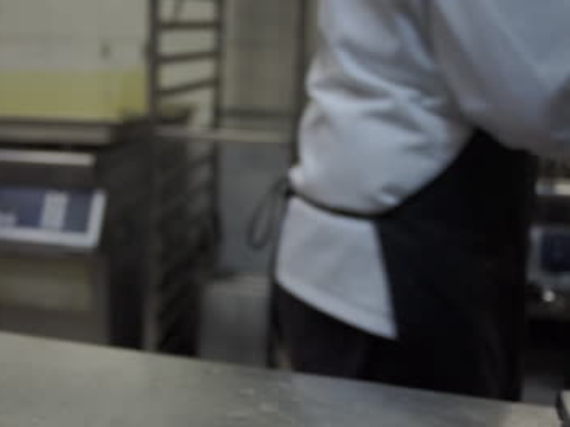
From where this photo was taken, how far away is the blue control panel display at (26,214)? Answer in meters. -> Approximately 2.994 m.
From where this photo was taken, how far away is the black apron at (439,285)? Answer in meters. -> Approximately 2.208 m.
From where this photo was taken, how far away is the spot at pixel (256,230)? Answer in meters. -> Approximately 3.684 m.
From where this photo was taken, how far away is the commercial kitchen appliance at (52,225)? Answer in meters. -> Approximately 2.966 m.
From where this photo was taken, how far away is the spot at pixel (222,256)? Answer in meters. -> Approximately 3.761 m.
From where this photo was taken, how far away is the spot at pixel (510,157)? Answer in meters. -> Approximately 2.213 m.
